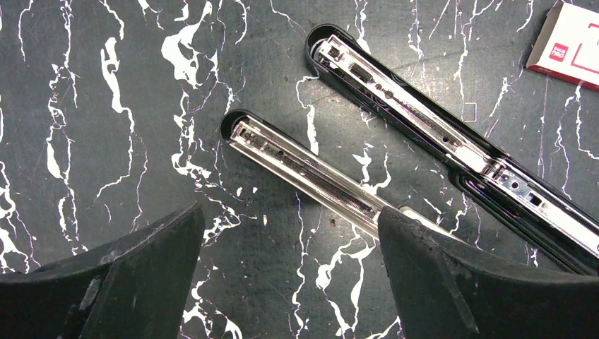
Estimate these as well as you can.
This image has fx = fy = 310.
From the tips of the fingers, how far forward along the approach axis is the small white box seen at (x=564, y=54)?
About 9.9 cm.
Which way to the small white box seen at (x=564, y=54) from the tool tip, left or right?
Right.
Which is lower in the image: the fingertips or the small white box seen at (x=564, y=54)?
The fingertips.
